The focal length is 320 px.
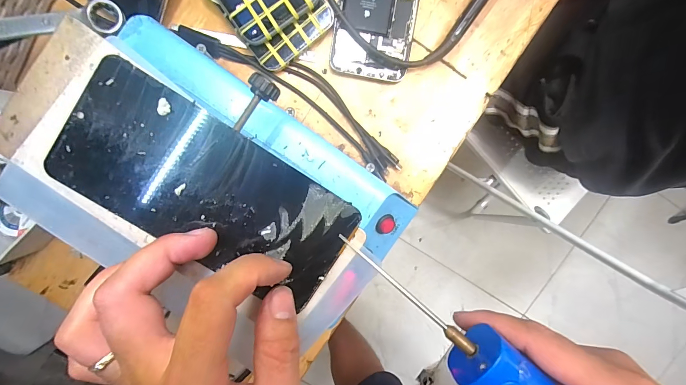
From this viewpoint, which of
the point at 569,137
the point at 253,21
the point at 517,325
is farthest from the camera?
the point at 569,137

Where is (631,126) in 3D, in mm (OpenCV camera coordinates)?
(342, -78, 382)

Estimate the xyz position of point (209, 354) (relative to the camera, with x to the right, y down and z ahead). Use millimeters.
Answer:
(-56, 68, 135)

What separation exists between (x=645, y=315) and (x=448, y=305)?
0.62 m

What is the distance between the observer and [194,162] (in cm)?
17.0

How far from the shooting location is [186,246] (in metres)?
0.16

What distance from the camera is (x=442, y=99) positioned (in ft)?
1.00

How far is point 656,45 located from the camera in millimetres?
371

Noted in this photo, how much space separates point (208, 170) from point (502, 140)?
1.882 feet

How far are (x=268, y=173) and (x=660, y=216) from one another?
136.0cm

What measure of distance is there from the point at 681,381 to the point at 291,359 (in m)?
1.74

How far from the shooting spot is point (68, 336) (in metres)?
0.14

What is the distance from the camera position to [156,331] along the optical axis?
0.15 meters

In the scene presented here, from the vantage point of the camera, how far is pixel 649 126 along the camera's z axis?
14.50 inches

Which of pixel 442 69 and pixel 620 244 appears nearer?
pixel 442 69

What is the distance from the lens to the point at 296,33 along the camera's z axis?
27.9 cm

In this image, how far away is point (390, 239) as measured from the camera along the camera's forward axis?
27.2 centimetres

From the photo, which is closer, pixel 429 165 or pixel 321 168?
pixel 321 168

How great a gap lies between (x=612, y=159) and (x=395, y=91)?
32.3 cm

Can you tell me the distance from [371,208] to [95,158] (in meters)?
0.17

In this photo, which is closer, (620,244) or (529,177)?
(529,177)

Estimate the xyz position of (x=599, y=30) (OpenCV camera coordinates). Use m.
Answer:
(0.324, -0.206, 0.408)

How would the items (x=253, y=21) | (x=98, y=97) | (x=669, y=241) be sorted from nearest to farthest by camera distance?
1. (x=98, y=97)
2. (x=253, y=21)
3. (x=669, y=241)
